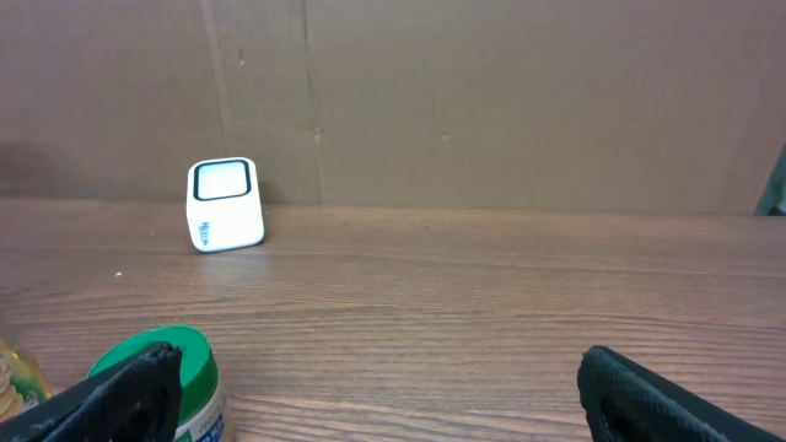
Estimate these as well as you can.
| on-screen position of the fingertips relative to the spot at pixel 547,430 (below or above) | above |
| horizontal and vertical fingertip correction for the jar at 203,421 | left: 10.9 centimeters, down: 13.2 centimeters |
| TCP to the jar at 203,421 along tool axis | 8.8 centimeters |
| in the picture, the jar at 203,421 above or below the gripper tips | below |
